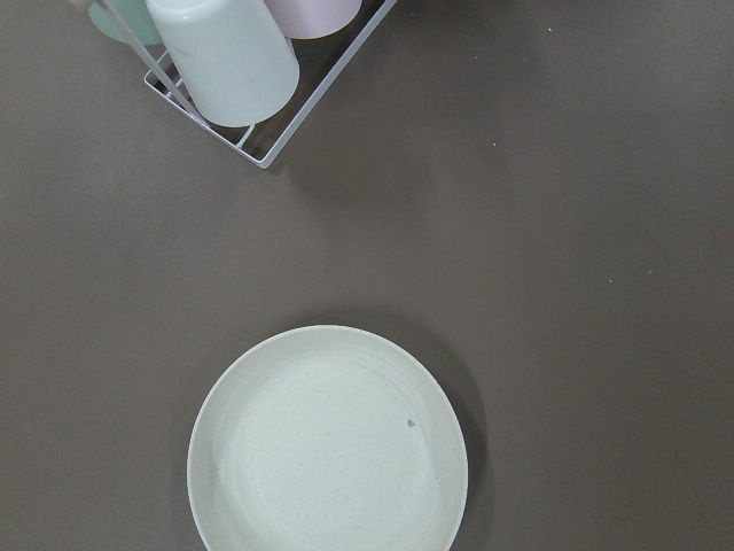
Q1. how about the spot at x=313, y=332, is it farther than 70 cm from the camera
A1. No

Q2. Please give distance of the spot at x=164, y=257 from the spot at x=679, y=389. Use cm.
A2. 40.9 cm

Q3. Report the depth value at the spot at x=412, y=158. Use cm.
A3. 43.5 cm

